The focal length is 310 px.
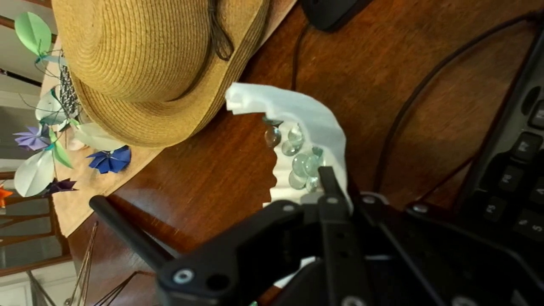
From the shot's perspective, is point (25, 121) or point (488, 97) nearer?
point (488, 97)

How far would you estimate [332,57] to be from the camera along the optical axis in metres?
0.28

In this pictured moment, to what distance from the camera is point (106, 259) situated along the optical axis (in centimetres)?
53.4

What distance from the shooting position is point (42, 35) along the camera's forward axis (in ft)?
1.49

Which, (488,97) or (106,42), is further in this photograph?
(106,42)

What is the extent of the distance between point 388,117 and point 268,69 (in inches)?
5.37

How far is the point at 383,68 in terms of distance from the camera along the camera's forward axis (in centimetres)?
24.8

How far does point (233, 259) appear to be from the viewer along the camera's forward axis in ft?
0.30

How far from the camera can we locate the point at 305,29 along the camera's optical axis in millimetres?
292

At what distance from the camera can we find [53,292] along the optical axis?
1.29m

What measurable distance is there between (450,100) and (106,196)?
0.54m

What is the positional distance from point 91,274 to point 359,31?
1.977ft

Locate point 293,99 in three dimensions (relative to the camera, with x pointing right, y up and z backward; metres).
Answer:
(0.011, 0.032, -0.182)

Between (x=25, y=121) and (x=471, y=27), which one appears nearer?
(x=471, y=27)

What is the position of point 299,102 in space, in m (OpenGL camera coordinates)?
(0.014, 0.030, -0.181)

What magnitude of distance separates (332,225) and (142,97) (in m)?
0.30

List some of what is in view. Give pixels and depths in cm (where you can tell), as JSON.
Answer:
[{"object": "white fluted coffee filter", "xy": [319, 117], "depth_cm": 17.7}, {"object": "black mouse", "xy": [333, 12]}, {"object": "straw hat", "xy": [145, 55], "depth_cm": 28.8}]

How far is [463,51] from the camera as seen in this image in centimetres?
21.0
